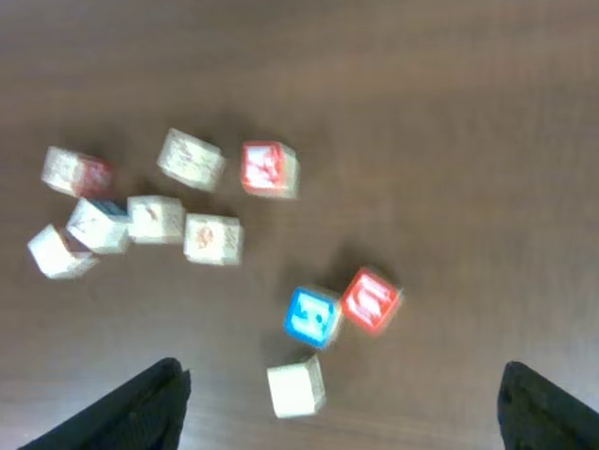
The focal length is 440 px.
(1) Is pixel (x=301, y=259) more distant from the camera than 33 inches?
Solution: No
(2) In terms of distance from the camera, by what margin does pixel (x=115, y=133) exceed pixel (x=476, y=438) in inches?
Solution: Seen from the camera, pixel (x=115, y=133) lies further off than pixel (x=476, y=438) by about 4.7 inches.
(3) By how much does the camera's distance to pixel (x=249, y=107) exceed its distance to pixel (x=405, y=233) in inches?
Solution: In this image, pixel (x=249, y=107) is behind pixel (x=405, y=233) by roughly 2.0 inches.
